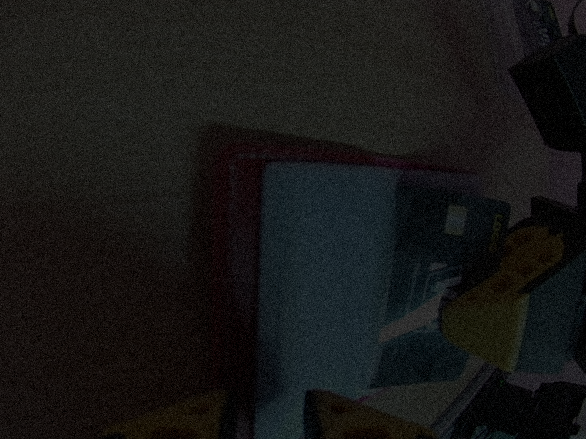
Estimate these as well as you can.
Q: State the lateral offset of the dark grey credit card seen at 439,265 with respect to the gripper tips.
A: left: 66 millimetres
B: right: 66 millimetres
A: B
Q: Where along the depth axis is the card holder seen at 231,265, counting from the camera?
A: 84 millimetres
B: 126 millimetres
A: A
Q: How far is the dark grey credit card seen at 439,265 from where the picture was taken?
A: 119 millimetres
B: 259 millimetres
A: A
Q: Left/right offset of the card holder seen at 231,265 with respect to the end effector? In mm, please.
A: Left: 10 millimetres
